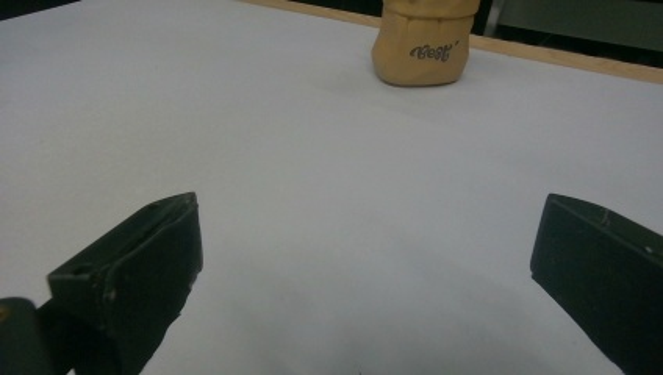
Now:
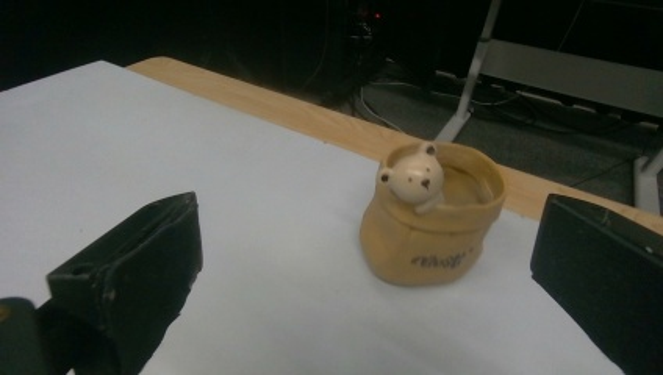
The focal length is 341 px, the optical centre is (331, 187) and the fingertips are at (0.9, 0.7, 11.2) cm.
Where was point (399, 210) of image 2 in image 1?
[398, 3]
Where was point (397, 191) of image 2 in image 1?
out of view
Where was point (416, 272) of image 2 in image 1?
[414, 66]
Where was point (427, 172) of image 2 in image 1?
out of view
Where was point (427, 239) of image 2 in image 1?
[421, 28]
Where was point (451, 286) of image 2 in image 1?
[444, 88]
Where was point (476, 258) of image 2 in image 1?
[465, 59]
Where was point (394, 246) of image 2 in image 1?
[396, 41]
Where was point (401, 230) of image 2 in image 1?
[400, 22]
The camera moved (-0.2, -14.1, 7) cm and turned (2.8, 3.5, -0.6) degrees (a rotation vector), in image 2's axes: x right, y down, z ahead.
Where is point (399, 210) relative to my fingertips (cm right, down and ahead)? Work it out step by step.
In image 1: (398, 3)
Lens distortion: small
Corrected for the turn = (398, 3) rotated by (-2.8, -3.5, 0.6) degrees = (377, 26)
Parallax in y = 26 − 210 = -184 px
Pixels from centre = 26 − 187 = -161 px
Depth = (focal length × move down − pixels from centre × move ahead) / parallax = (341 × (-14.1) − (-161) × 7) / (-184) = (-4808.1 − (-1127)) / (-184) = -3681.1 / (-184) = 20.0 cm
Right of the camera = (x − centre x) × depth / focal length = (399 − 331) × 20.0 / 341 = 4.0 cm
Down from the camera = (y − centre y) × depth / focal length = (210 − 187) × 20.0 / 341 = 1.3 cm
From the fingertips = (right, down, depth) − fingertips = (4.0, 1.3, 20.0) − (0.9, 0.7, 11.2) = (3.1, 0.6, 8.8) cm
Would the fingertips close on that exact spot? no
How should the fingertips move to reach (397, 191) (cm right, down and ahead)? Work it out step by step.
In image 1: out of view, so can't triangulate
Estimated depth ≈ 18.1 cm
Right of the camera = (x − centre x) × depth / focal length = (397 − 331) × 18.1 / 341 = 3.5 cm
Down from the camera = (y − centre y) × depth / focal length = (191 − 187) × 18.1 / 341 = 0.2 cm
From the fingertips = (right, down, depth) − fingertips = (3.5, 0.2, 18.1) − (0.9, 0.7, 11.2) = (2.6, -0.5, 6.9) cm
Would the fingertips close on that exact spot? no
